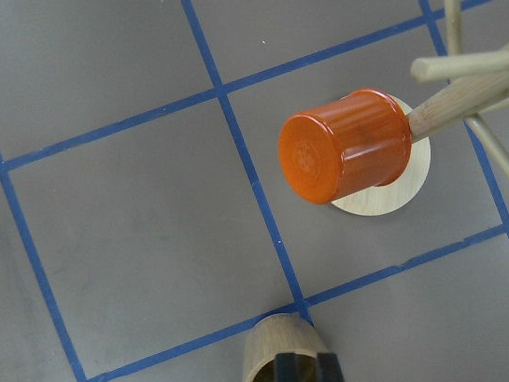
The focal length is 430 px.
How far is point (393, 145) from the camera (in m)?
0.304
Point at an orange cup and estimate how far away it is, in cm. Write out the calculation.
Position in the image: (343, 147)
Edge pixels: (283, 171), (407, 123)
Span in pixels = sqrt((407 - 283)^2 + (171 - 123)^2) = 133 px
True span: about 9.6 cm
Depth = focal length * true span / span in pixels = 430 * 9.6 / 133 = 31.0 cm
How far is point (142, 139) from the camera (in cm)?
44.6
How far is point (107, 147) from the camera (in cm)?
44.4
